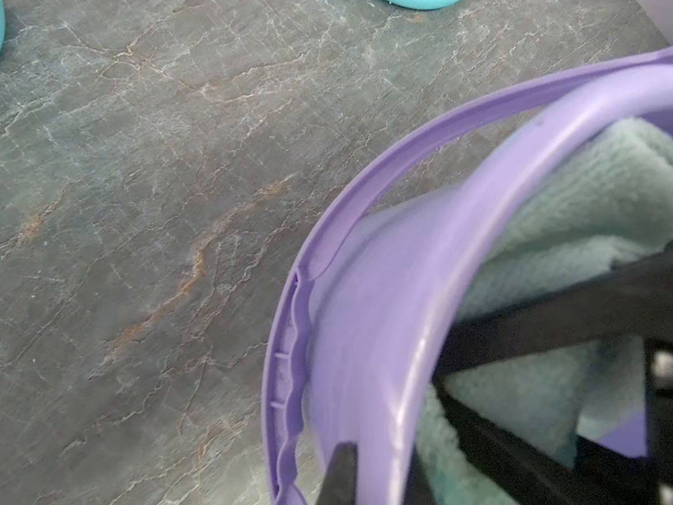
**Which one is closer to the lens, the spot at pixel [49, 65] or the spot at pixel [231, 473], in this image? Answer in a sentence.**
The spot at pixel [231, 473] sits closer.

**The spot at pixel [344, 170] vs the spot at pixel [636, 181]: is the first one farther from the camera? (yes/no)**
yes

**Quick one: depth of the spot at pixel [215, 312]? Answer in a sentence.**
I'd say 0.288 m.

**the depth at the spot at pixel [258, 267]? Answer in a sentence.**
It's 0.301 m away.

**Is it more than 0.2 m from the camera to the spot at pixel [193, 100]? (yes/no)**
yes

